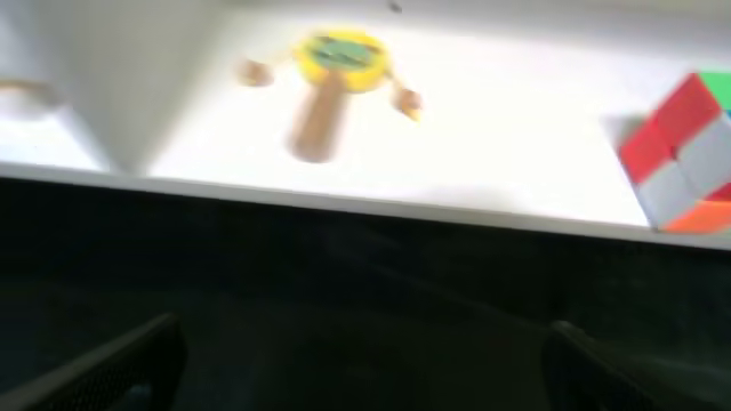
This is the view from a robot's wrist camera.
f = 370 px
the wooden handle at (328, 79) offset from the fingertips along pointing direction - 14 cm
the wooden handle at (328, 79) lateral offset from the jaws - Left by 3 cm
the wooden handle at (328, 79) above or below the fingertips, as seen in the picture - Above
